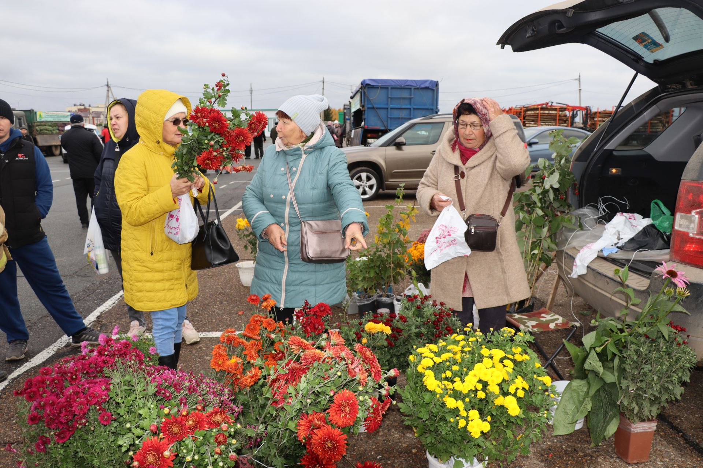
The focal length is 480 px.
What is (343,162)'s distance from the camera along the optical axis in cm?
276

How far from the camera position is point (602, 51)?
337 cm

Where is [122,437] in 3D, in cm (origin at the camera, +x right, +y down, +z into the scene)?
(-82, 73, 172)

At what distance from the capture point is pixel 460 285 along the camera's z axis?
318cm

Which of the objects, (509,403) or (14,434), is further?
(14,434)

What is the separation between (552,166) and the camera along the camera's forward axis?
3941 millimetres

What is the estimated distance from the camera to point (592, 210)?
3850 mm

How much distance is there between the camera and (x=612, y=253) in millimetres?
3158

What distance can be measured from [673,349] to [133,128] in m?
3.47

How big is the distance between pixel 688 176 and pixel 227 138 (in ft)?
7.66

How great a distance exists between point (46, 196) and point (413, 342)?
128 inches

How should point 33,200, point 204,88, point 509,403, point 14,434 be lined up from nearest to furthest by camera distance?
point 509,403 → point 204,88 → point 14,434 → point 33,200

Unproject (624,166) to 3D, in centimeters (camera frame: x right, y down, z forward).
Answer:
(230, -57, 404)

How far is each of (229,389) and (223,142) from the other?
1.18 meters

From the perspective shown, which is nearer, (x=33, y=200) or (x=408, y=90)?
(x=33, y=200)

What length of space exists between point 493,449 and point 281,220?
5.31 ft

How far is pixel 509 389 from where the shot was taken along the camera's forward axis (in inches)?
80.3

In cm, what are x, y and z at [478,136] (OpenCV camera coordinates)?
(79, -61, 299)

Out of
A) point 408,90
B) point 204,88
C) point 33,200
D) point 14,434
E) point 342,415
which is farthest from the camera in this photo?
point 408,90

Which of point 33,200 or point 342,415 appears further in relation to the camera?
point 33,200

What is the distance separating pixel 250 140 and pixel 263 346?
1.01 metres

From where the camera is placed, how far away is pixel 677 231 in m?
2.49

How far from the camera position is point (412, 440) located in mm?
2805
